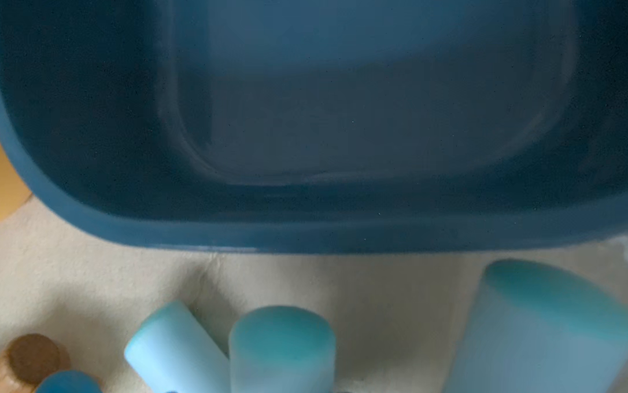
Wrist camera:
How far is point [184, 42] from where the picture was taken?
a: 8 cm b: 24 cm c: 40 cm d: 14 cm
d
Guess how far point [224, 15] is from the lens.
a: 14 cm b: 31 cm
a
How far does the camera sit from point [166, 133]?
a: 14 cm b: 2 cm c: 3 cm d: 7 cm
a
